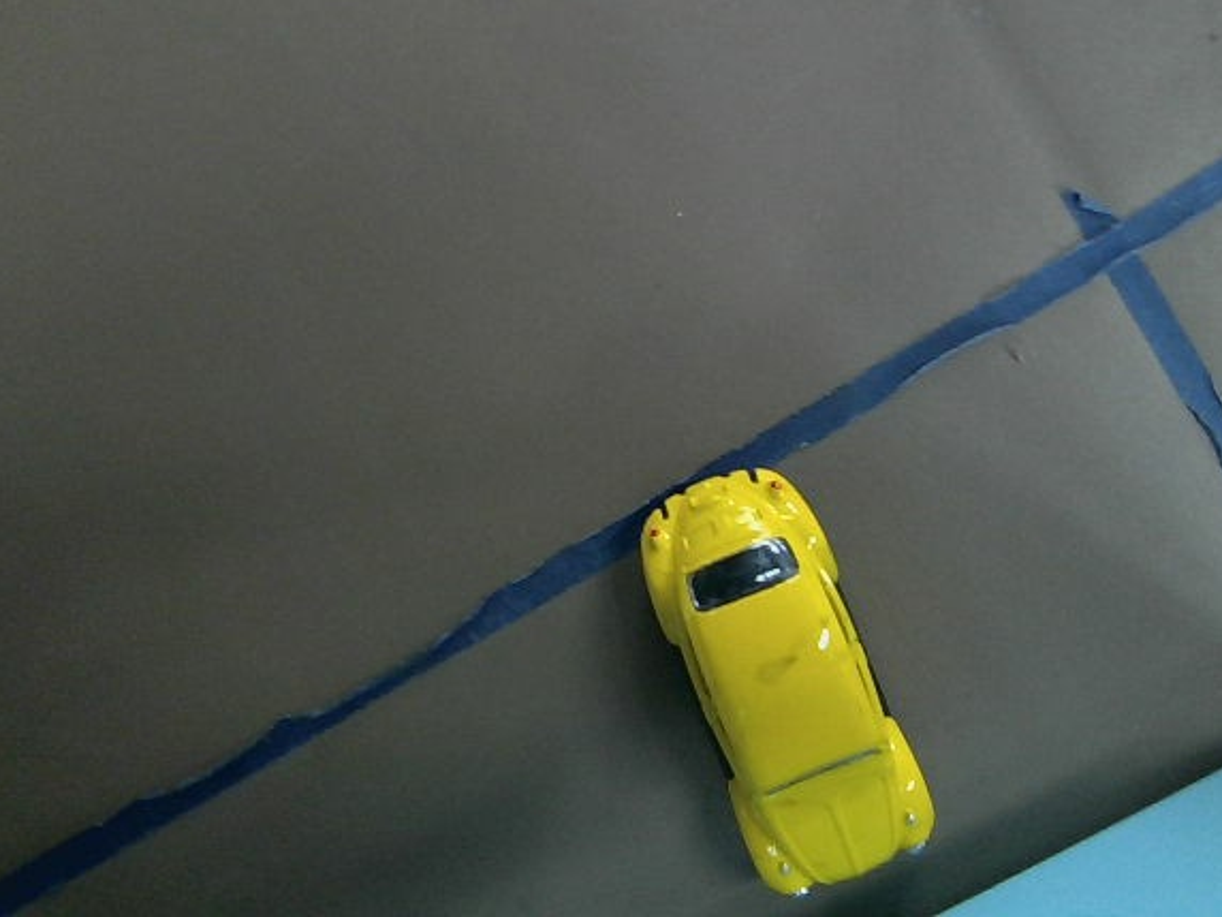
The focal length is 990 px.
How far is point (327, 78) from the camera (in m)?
0.263
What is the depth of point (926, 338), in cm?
26.6
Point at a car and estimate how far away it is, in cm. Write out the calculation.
Pixel: (829, 798)
Endpoints: (705, 479), (859, 875)
Apparent size = √((859 - 705)² + (875 - 479)²) = 425 px
Real size ≈ 10.3 cm
Depth = focal length · real size / apparent size = 990 · 10.3 / 425 = 24.0 cm
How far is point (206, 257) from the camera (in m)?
0.263
